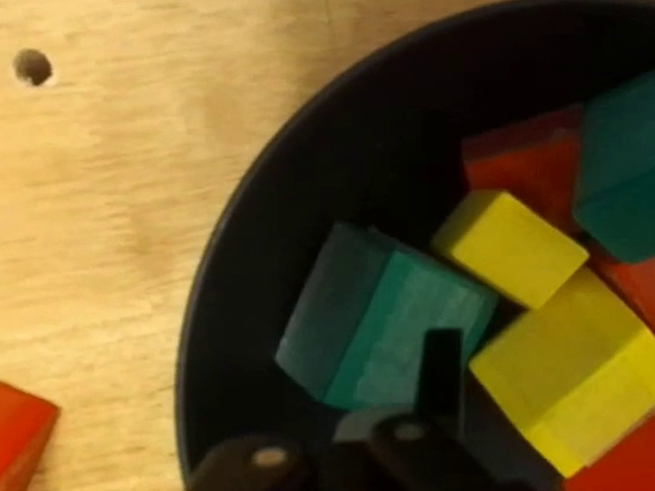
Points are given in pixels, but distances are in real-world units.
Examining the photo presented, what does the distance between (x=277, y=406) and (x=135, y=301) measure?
58 mm

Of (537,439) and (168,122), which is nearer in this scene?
(537,439)

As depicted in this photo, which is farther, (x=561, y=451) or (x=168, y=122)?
(x=168, y=122)

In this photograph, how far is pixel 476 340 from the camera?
0.204 m

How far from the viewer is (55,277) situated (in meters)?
0.250

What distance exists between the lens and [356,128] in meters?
0.193

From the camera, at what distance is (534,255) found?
19.5 centimetres

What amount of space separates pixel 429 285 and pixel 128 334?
0.315ft

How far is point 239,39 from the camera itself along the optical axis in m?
0.241

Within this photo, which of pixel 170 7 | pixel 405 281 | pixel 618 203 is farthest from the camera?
pixel 170 7

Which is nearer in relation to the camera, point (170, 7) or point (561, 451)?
point (561, 451)

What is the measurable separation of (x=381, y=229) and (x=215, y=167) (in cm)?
5.2

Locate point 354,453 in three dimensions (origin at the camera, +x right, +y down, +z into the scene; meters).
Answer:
(0.004, 0.030, 0.121)

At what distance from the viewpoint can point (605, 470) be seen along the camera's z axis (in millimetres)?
204

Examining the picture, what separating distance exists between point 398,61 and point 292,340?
0.074m

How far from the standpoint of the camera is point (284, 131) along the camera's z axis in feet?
0.565

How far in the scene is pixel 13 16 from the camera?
0.247 m

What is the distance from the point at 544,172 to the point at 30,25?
14.3 centimetres

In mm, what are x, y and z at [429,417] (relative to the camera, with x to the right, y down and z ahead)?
(15, 25, 123)

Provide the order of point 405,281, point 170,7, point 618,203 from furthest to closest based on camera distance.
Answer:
1. point 170,7
2. point 405,281
3. point 618,203

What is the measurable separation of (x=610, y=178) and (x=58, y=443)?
0.171m

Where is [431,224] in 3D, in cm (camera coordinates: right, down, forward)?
(2.8, -0.6, 22.5)

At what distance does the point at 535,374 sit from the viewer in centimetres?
19.9
